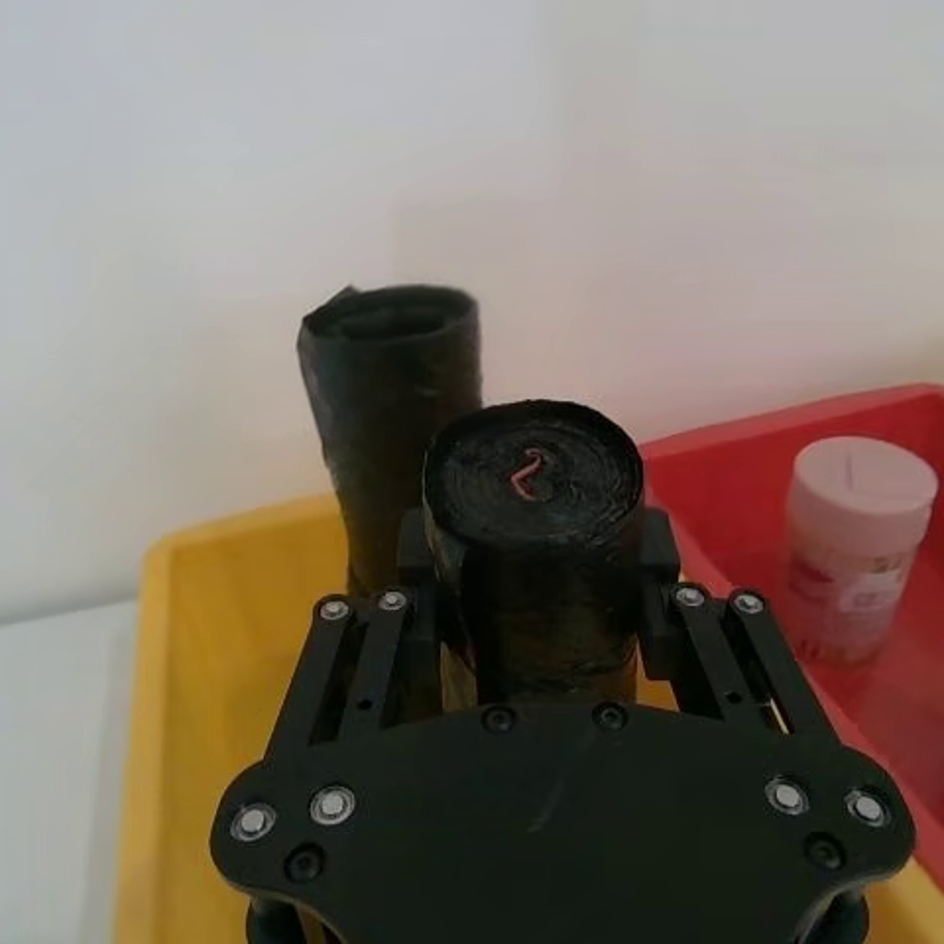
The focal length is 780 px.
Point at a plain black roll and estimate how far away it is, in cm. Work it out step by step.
Location: (535, 480)
Edge pixels: (433, 552), (638, 552)
Apparent size = 638 − 433 = 205 px
True size ≈ 4.0 cm
Distance from the camera = focal length × true size / apparent size = 780 × 4.0 / 205 = 15.2 cm
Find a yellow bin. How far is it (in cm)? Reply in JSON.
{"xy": [233, 585], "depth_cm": 32.0}
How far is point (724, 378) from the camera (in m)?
0.395
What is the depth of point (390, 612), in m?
0.153
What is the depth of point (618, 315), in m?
0.365
